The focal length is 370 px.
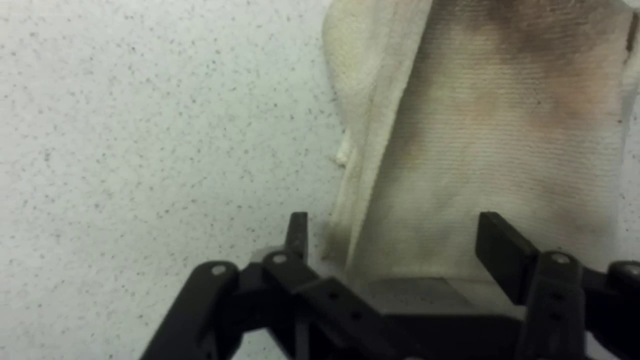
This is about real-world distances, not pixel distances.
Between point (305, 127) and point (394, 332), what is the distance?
0.12 m

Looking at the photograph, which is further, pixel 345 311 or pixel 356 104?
pixel 356 104

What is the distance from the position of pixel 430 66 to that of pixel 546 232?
86mm

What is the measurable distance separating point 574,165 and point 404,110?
0.07m

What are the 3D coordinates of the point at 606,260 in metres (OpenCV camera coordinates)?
(0.116, 0.033, 0.149)

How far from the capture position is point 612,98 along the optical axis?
0.13 m

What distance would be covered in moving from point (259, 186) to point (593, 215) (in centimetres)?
14.3

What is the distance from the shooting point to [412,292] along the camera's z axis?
0.626 ft

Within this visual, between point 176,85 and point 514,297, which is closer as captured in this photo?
point 514,297

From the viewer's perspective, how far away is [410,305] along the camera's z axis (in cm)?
19.2

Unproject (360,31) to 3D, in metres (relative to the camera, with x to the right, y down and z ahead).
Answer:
(0.017, -0.063, 0.155)

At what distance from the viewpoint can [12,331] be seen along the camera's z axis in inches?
7.86

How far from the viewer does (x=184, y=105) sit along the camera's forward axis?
17.6 centimetres

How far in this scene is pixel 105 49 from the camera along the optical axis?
0.17 m

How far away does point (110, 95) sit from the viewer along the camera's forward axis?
0.18 metres

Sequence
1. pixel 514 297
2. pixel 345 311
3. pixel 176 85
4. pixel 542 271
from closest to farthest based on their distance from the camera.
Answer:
1. pixel 345 311
2. pixel 542 271
3. pixel 514 297
4. pixel 176 85

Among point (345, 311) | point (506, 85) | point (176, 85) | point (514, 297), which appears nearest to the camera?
point (345, 311)

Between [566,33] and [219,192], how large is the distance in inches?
6.37

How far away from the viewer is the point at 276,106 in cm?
17.6

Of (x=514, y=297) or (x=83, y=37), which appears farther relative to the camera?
(x=83, y=37)

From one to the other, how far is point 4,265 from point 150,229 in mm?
81

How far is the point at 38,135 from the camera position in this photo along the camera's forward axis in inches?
7.07

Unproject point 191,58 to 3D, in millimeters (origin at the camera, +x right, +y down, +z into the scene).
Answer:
(-61, -57, 172)
